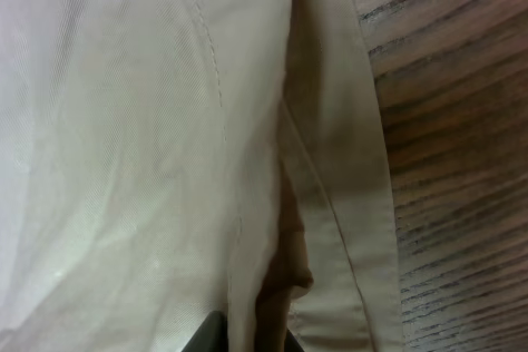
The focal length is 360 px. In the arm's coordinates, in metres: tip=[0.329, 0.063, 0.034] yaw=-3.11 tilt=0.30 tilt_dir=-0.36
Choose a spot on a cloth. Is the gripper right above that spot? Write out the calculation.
Cloth: at (87, 111)
Going straight down, the gripper lands at: (272, 262)
Offset right in the image ≈ -0.075 m
Offset up in the image ≈ 0.051 m
Image right, in the arm's axes = (cos(yaw), sin(yaw)) = (cos(-3.11), sin(-3.11)) = (-1.000, -0.032)
Image up, in the arm's axes = (-sin(yaw), cos(yaw)) = (0.032, -1.000)
Move = offset right × image right + offset up × image up = -0.075 × (-1.000, -0.032) + 0.051 × (0.032, -1.000) = (0.077, -0.049) m
New position = tip + move = (0.329, 0.063) + (0.077, -0.049) = (0.406, 0.014) m
Distance to move = √(0.077² + (-0.049)²) = 0.091 m
Lined up (within 0.02 m)? 0.091 ≥ 0.02, so no
